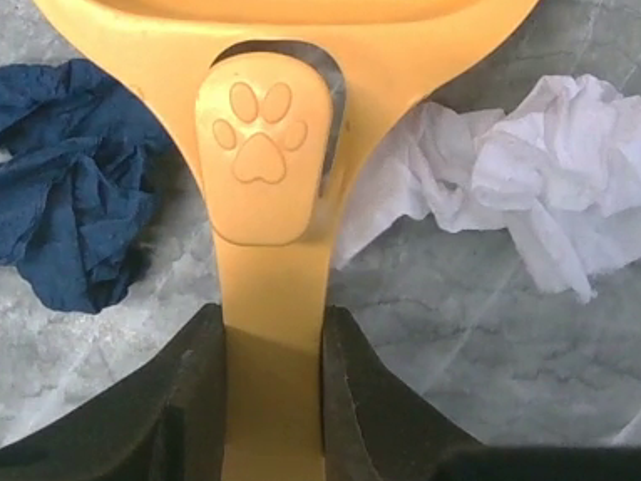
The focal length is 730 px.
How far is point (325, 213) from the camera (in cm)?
12.4
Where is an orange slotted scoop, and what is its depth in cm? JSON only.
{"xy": [258, 153], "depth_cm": 11.4}
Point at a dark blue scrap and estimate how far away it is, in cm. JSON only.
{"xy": [39, 191], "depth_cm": 13.4}
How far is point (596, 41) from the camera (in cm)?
14.4
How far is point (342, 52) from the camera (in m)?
0.12
